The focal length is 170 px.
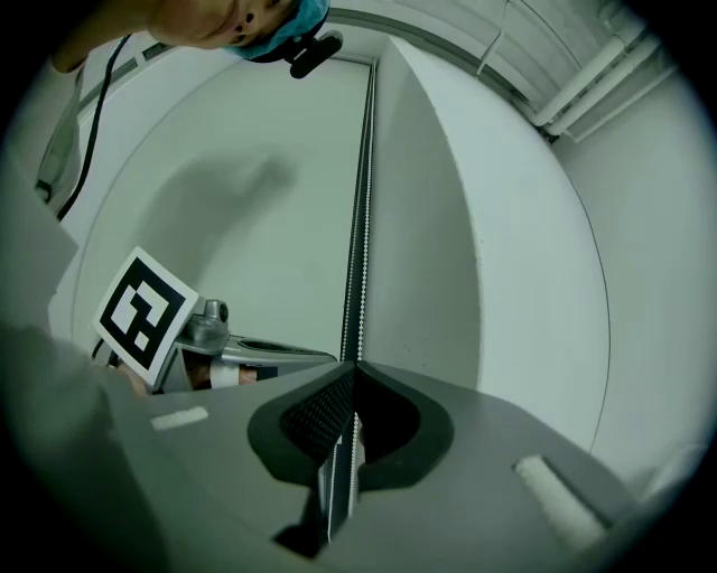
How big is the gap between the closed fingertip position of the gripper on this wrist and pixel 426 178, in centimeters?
15.9

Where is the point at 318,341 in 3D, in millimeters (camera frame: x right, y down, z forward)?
(-61, 87, 234)

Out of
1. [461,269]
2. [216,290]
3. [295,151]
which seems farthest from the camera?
[295,151]

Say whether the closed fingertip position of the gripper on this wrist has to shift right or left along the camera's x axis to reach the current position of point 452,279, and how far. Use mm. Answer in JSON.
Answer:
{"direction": "right", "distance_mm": 68}

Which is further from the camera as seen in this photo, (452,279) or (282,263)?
(282,263)

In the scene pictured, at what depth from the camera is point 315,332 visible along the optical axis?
236 millimetres

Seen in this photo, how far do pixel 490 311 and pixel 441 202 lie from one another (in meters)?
0.090

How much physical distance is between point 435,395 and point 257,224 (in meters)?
0.307

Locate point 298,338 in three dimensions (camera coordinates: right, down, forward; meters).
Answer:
(-0.089, 0.081, 0.227)

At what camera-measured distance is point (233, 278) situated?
21.9cm

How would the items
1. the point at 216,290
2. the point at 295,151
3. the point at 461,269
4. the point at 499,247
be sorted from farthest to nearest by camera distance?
1. the point at 295,151
2. the point at 216,290
3. the point at 461,269
4. the point at 499,247

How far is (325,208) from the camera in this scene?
27.6cm

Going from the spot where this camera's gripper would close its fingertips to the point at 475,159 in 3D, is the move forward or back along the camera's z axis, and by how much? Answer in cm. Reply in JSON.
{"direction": "back", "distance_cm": 2.5}

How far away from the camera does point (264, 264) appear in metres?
0.235

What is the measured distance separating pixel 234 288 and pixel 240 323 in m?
0.054

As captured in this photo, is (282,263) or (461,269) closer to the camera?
(461,269)

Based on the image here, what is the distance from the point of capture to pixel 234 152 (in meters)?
0.255

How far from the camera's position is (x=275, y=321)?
0.224 metres

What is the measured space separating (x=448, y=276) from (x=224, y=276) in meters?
0.287

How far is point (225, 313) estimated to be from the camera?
0.128 metres

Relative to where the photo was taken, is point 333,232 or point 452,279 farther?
point 333,232

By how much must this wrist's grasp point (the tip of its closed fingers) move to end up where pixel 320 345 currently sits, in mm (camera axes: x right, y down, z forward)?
(-51, 38, 127)

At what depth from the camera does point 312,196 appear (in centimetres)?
27.5

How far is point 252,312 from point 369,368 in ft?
0.663

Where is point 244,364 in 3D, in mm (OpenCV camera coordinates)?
(-80, 56, 96)

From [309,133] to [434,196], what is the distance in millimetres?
372

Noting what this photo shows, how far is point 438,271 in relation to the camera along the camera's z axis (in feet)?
0.379
